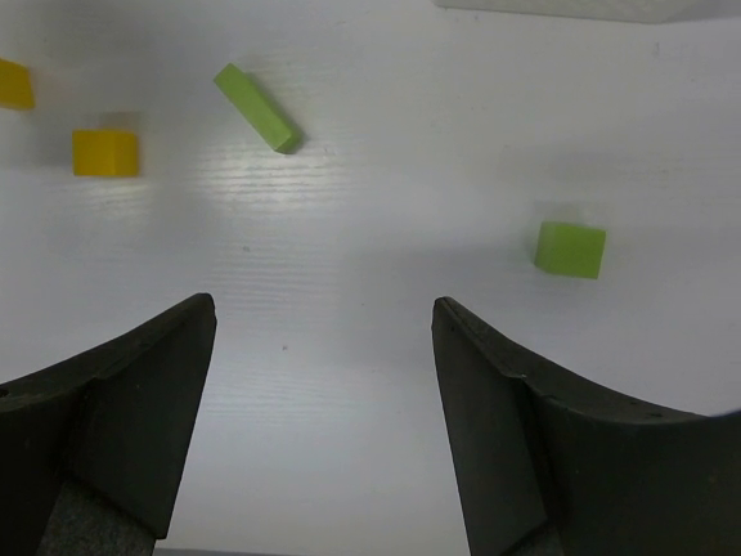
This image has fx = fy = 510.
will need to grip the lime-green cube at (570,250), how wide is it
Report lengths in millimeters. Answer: 32
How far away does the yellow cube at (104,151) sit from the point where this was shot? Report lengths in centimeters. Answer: 27
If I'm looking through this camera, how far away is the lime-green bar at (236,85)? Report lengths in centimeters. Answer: 26
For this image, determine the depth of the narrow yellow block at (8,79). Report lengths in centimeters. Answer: 28
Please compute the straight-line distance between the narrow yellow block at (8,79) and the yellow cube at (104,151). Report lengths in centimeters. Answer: 7
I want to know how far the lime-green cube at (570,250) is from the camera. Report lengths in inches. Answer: 10
